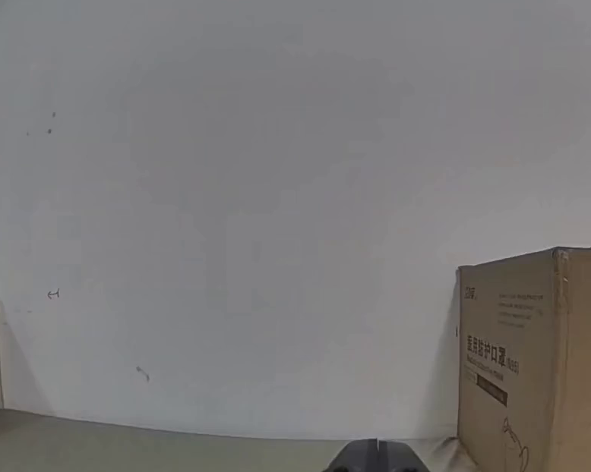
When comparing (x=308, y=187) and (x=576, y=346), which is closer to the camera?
(x=576, y=346)

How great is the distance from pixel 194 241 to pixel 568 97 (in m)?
1.27

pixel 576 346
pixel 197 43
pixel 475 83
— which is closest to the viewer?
pixel 576 346

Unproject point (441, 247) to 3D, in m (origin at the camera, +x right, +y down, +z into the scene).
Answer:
(0.414, 0.029, 1.177)

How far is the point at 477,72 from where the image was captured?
1.23 metres

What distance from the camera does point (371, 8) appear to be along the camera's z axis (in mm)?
1298

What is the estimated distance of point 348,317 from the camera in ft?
3.88

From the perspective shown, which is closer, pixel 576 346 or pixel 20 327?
pixel 576 346

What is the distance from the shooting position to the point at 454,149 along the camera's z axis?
1.21 metres

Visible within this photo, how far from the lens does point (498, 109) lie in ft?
3.96

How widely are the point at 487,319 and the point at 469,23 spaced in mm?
990

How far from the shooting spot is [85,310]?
1275mm

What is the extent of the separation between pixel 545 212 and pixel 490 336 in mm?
529

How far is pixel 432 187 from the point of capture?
1.20 metres

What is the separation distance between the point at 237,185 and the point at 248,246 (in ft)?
0.60

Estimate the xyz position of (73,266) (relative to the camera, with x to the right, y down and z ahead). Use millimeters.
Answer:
(-723, 88, 1298)

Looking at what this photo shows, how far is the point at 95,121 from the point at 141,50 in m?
0.29

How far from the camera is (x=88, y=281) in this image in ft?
4.22

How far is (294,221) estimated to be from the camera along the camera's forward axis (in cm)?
123.4

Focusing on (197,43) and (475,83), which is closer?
(475,83)

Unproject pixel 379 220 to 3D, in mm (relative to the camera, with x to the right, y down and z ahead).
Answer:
(236, -45, 1208)

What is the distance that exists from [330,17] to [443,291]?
943 millimetres

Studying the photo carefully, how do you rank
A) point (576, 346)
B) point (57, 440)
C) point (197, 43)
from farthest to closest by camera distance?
point (197, 43)
point (57, 440)
point (576, 346)
